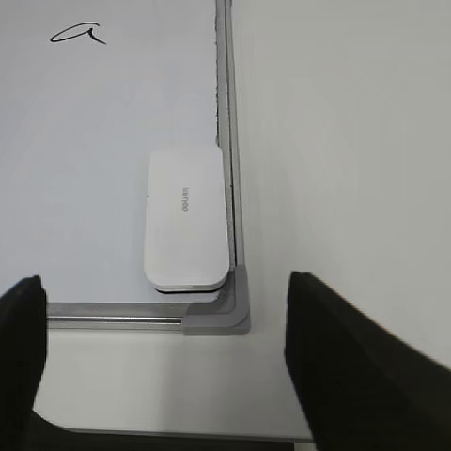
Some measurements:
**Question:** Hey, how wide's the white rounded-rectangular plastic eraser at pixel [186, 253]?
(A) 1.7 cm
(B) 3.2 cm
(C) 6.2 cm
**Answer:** (C)

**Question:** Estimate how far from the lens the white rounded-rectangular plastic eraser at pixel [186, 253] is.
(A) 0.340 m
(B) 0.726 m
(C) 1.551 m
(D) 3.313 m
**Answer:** (A)

